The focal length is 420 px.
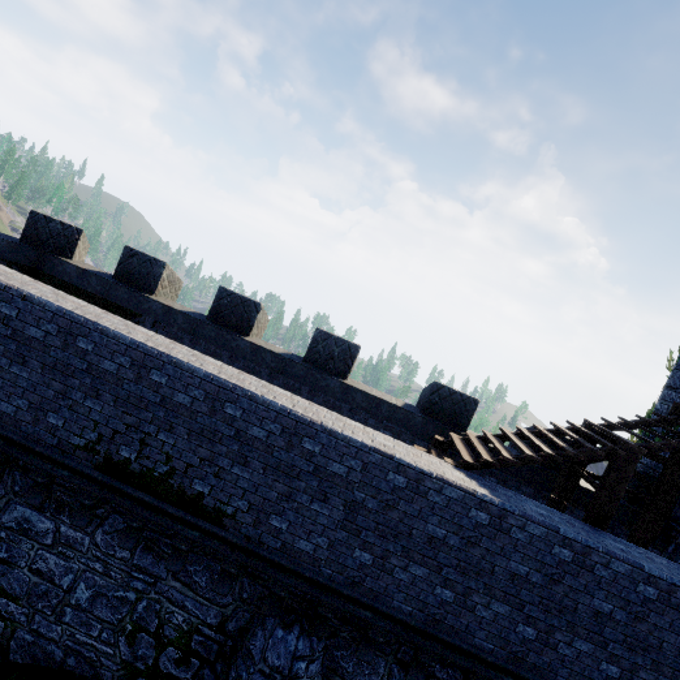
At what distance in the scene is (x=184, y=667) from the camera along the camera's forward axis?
8525 millimetres

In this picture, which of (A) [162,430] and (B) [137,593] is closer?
(A) [162,430]

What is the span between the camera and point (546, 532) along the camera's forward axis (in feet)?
23.4

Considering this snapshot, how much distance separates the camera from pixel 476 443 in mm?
8945

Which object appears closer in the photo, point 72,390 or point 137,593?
point 72,390

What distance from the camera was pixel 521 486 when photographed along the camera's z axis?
36.3ft

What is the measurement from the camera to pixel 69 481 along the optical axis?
803 centimetres

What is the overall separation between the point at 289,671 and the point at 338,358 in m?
6.66

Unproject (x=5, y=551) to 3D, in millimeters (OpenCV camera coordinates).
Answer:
(-6589, 4172, 8737)

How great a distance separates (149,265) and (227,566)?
26.9 feet

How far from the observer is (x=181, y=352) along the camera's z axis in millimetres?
8047

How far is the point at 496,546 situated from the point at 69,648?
8525mm

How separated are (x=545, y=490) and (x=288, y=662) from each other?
736 cm

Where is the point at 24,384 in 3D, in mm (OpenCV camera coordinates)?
(-5762, 810, 7912)

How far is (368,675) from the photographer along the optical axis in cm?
817

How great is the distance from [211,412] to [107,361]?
2.11m

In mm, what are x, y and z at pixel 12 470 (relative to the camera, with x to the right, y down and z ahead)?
(-6425, 2561, 8602)

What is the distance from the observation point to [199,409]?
760 cm

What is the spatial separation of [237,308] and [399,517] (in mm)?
7132

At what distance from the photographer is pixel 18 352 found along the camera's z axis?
7.88m
